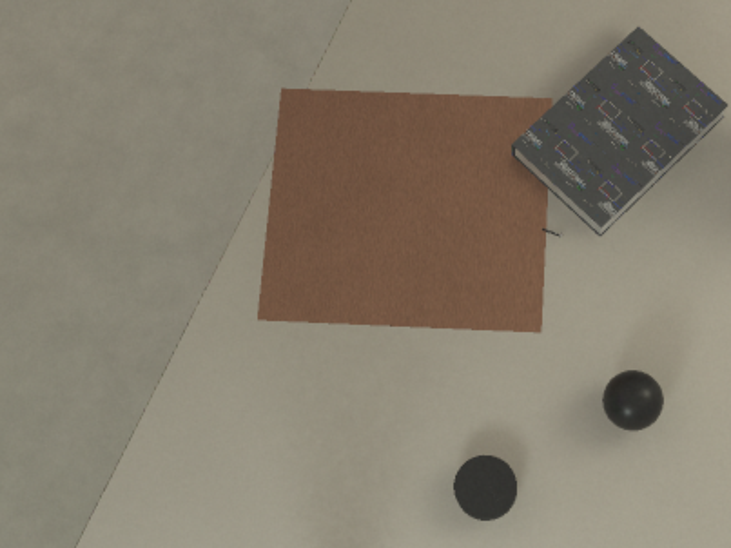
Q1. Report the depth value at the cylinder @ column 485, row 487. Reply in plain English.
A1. The range from the camera to the cylinder @ column 485, row 487 is 119 cm.

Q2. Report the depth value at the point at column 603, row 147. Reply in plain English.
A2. The range from the camera to the point at column 603, row 147 is 127 cm.

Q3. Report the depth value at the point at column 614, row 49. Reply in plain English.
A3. The range from the camera to the point at column 614, row 49 is 130 cm.

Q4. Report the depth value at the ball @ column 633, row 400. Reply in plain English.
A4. The range from the camera to the ball @ column 633, row 400 is 117 cm.

